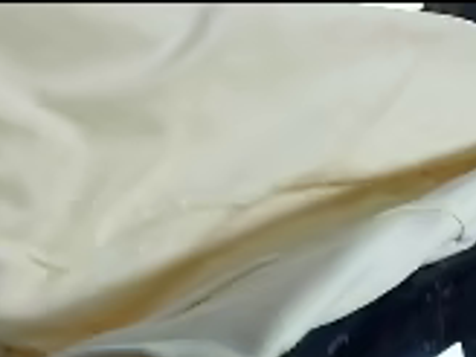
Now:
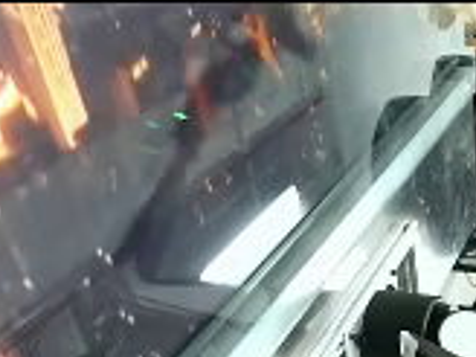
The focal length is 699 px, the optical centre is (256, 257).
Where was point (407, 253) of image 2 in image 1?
out of view
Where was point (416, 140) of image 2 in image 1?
out of view
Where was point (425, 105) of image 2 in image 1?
out of view
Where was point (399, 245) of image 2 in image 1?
out of view
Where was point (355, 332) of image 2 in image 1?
out of view
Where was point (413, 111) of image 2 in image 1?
out of view
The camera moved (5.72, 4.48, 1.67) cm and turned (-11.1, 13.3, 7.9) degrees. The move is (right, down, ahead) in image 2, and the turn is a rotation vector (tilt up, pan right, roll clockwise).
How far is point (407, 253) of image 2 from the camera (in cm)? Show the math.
Same point in image 1: out of view, so can't triangulate
Depth by eye: about 89.9 cm
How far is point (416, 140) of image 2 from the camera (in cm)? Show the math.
Same point in image 1: out of view, so can't triangulate
Depth by eye: about 90.5 cm
